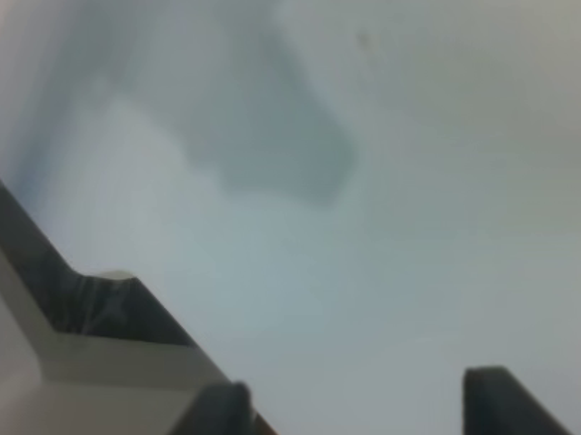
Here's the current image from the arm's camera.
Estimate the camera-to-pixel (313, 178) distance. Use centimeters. 33.3 cm.
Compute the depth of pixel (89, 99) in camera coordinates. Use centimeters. 47.6 cm.
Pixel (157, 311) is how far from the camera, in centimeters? 39.6 cm.
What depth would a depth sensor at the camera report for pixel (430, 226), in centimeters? 28.5 cm.
